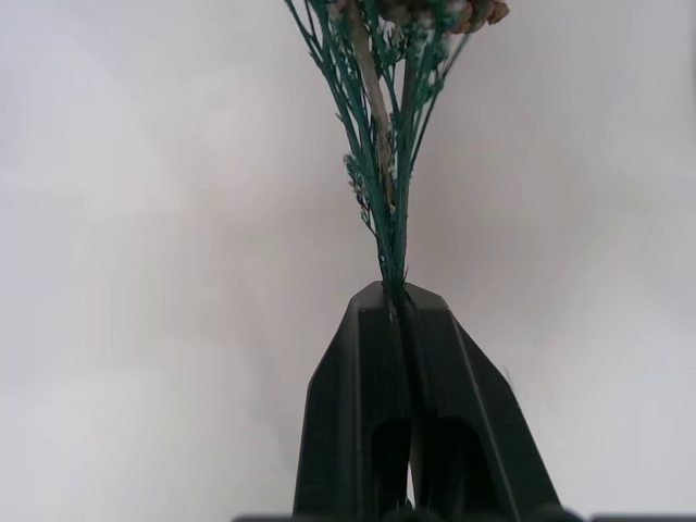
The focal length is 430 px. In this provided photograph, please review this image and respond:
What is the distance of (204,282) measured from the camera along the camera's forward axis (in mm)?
164

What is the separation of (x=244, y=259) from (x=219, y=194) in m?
0.03

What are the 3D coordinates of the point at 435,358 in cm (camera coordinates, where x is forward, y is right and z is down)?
(7.0, 1.4, 1.5)

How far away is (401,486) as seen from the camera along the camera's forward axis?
0.218ft

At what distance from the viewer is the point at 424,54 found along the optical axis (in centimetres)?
8.8

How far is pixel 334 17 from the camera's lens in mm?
87

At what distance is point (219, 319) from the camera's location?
0.537ft

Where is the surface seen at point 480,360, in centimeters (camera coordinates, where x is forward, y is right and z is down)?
(7.1, 2.2, 1.6)

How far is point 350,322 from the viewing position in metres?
0.08

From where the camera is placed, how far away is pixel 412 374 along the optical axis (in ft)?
0.23

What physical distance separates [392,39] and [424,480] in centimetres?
8.3

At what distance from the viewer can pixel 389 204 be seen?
3.80 inches

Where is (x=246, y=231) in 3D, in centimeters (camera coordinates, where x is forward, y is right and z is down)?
(15.9, -3.8, -1.2)

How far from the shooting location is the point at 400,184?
95 mm
